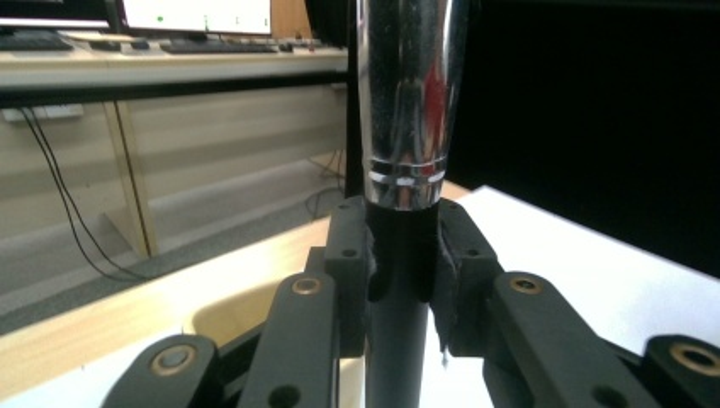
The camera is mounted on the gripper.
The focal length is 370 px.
Estimate depth: the black handle @ (399, 281). Use a full sentence.
From the lens, the black handle @ (399, 281) is about 85 mm away.
Tell me how far into the scene pixel (617, 123) sits, measured from the camera. Use a full sentence.
The estimated depth of pixel (617, 123) from the camera is 899 mm.
Is pixel (374, 276) nearer to the point the photo was taken from than pixel (669, 305)? Return a boolean.
True
